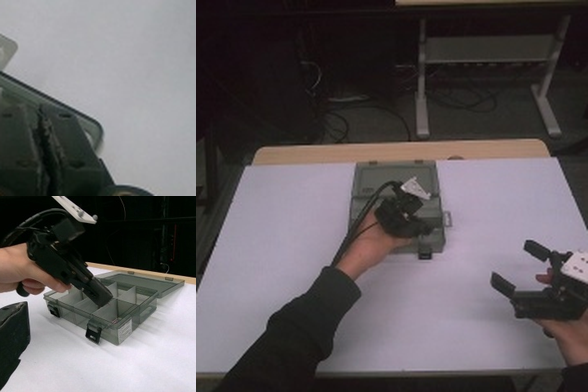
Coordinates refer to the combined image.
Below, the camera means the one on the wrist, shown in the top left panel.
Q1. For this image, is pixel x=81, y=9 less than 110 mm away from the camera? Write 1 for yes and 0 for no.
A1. 0

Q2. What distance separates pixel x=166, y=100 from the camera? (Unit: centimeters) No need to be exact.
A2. about 21 cm

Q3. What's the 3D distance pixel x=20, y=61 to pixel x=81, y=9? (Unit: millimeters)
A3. about 49 mm

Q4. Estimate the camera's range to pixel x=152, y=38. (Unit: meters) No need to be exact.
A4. about 0.22 m

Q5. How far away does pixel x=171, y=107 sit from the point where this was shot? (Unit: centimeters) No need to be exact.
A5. about 21 cm

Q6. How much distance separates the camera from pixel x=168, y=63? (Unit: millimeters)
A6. about 219 mm

